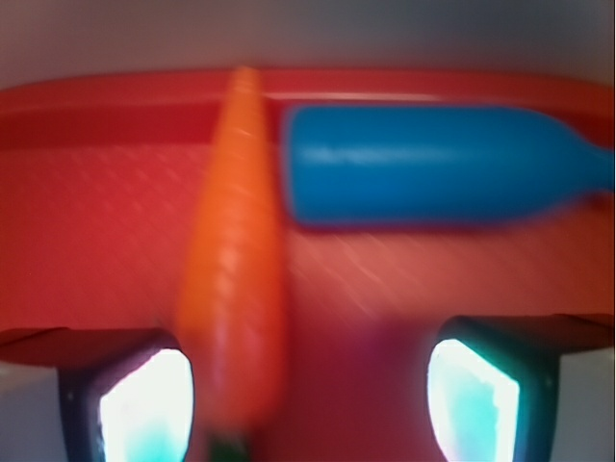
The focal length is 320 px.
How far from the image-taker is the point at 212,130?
0.12 metres

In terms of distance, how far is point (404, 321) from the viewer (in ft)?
0.34

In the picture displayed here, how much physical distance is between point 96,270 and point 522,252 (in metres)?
0.15

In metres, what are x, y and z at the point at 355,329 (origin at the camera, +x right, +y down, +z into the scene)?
(0.021, 0.031, 0.105)

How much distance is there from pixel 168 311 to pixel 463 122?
11.5 cm

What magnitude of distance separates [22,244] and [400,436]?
0.517ft

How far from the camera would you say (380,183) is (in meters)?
0.09

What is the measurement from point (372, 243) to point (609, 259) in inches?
3.52

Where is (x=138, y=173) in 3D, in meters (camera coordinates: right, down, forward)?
(-0.060, -0.024, 0.121)

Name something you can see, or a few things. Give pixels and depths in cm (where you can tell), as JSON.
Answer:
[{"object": "carrot", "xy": [236, 269]}, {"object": "blue toy bottle", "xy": [434, 165], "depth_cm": 9.0}]

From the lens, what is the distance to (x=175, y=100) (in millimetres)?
111

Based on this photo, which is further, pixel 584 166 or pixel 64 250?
pixel 64 250

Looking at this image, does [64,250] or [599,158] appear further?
[64,250]

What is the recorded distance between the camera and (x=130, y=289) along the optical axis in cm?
11.5

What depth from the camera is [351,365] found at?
0.338 ft

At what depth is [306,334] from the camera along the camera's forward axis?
0.10 m

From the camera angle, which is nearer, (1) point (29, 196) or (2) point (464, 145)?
(2) point (464, 145)

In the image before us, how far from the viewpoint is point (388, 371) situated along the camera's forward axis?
0.336ft
